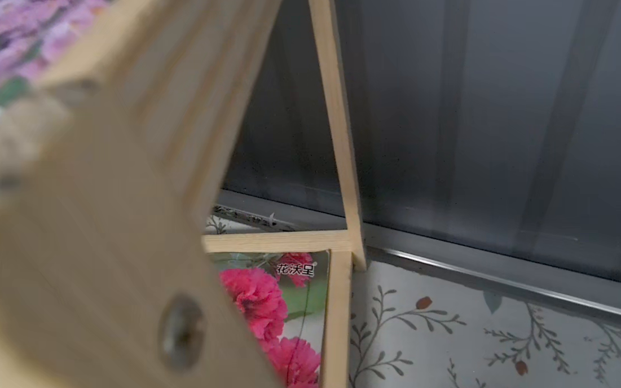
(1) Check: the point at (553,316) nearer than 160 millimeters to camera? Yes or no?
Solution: no
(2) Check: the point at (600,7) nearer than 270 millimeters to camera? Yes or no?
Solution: yes
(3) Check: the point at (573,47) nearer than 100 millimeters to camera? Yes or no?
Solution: no
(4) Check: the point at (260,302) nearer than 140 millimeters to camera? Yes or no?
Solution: no
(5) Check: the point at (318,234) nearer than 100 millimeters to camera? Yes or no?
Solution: no
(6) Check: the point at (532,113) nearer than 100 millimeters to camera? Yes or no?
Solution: no
